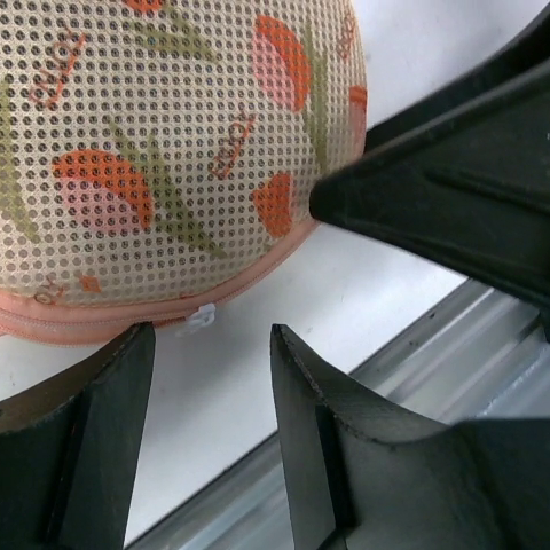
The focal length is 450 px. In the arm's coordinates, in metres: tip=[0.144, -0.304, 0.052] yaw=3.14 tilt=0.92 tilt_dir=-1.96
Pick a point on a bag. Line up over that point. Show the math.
Bag: at (88, 169)
Where the gripper would land: (171, 315)
Error right in the image ~ -0.040 m
Error up in the image ~ 0.049 m
Image right, in the arm's axes = (cos(yaw), sin(yaw)) = (cos(3.14), sin(3.14)) = (-1.000, 0.002)
Image up, in the arm's axes = (-sin(yaw), cos(yaw)) = (-0.002, -1.000)
Move = error right * image right + error up * image up = -0.040 * (-1.000, 0.002) + 0.049 * (-0.002, -1.000) = (0.040, -0.049) m
Target = tip + move = (0.144, -0.304) + (0.040, -0.049) = (0.184, -0.353) m
Length of the move = sqrt(0.040**2 + (-0.049)**2) = 0.063 m
Lined up before the move (within 0.02 m)? 0.063 >= 0.02, so no
